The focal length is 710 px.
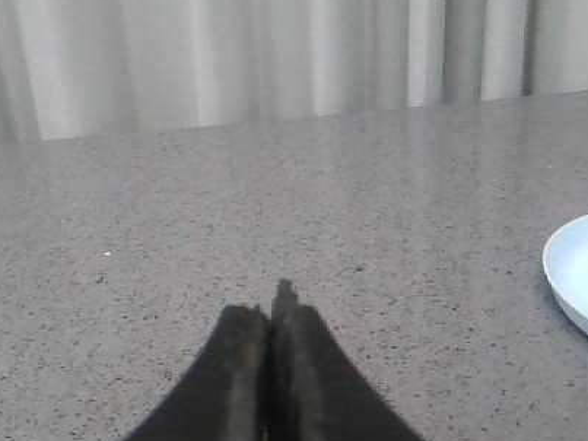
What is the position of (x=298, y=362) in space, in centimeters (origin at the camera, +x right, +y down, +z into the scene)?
(0.1, 1.9, 9.8)

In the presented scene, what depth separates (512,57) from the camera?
2.647 ft

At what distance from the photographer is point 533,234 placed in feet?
1.72

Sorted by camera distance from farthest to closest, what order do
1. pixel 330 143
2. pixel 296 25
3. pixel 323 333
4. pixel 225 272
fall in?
pixel 296 25 → pixel 330 143 → pixel 225 272 → pixel 323 333

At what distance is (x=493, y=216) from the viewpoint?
55.2 cm

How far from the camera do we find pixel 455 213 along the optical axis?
558 millimetres

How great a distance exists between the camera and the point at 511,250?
506mm

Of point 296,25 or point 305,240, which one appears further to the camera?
point 296,25

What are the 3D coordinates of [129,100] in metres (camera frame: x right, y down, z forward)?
(-0.184, -0.134, 0.789)

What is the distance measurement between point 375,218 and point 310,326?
17.89 inches

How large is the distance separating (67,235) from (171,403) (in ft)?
1.66

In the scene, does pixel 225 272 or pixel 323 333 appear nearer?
pixel 323 333

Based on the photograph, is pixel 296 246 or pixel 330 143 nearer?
pixel 296 246

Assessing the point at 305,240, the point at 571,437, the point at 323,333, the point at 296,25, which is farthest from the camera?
the point at 296,25

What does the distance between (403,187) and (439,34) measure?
0.25 meters

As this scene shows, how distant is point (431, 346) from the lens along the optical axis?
412mm

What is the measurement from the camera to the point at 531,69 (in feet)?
2.77

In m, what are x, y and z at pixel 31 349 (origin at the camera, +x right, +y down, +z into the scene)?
(-0.158, 0.078, 0.431)

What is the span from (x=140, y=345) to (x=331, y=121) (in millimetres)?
414

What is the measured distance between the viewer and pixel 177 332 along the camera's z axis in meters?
0.44

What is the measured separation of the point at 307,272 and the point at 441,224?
11.9 centimetres

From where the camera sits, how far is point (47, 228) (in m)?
0.58

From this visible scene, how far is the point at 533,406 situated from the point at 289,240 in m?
0.22
